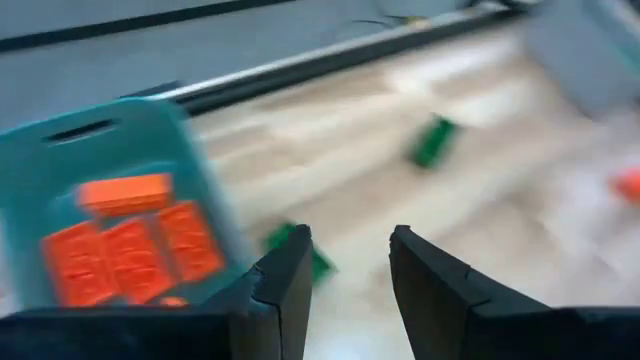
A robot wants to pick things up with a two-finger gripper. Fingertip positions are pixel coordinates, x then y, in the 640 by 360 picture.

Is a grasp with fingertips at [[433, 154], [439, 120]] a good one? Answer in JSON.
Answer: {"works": false, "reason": "finger_hits_object"}

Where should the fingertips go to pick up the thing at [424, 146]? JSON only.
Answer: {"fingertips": [[414, 131], [449, 156]]}

